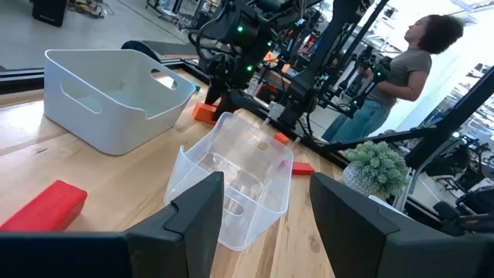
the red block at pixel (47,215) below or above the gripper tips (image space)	Below.
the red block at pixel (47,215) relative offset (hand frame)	Left: 17.2 centimetres / down: 6.9 centimetres / forward: 6.9 centimetres.
